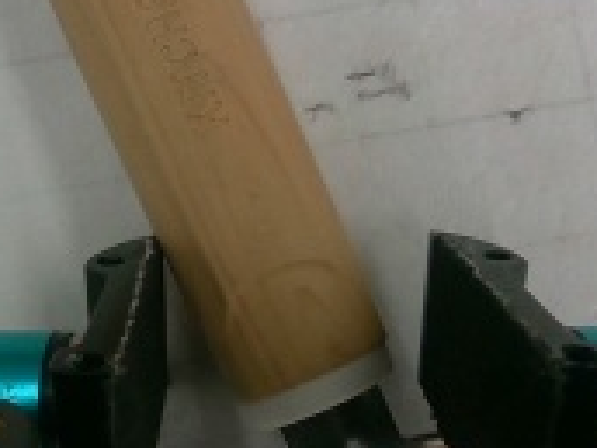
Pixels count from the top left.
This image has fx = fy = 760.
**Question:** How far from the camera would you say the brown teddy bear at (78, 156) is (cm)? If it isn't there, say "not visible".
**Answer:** not visible

**Question:** Give a pixel on a handle, and its distance along the optical axis in cm. If it isn't there, say "not visible".
**Answer:** (178, 60), 9 centimeters

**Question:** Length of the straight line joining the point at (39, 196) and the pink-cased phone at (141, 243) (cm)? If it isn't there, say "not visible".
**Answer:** not visible

